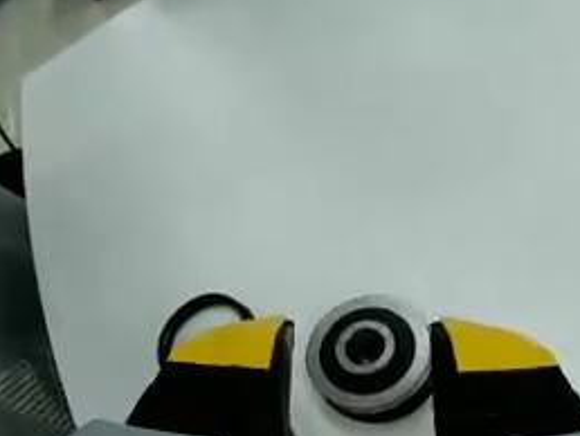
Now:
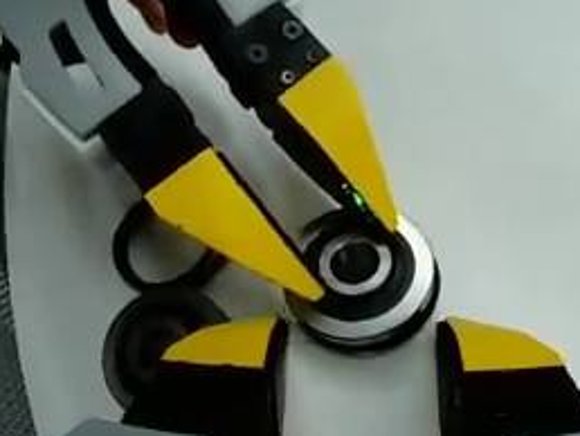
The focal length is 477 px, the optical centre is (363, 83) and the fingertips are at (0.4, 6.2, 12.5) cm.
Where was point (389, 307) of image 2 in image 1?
[395, 381]
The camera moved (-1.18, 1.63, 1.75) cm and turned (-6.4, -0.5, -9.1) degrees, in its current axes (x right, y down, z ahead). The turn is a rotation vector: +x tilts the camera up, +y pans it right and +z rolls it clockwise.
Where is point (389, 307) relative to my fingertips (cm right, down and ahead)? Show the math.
In image 1: (395, 381)
Lens distortion: too large to triangulate
Estimated depth: about 11.2 cm
Right of the camera: about 0.7 cm
Down from the camera: about 5.7 cm
From the fingertips = (right, down, depth) - fingertips = (0.7, 5.7, 11.2) - (0.4, 6.2, 12.5) = (0.3, -0.5, -1.3) cm
Would closing now pinch that exact spot? yes
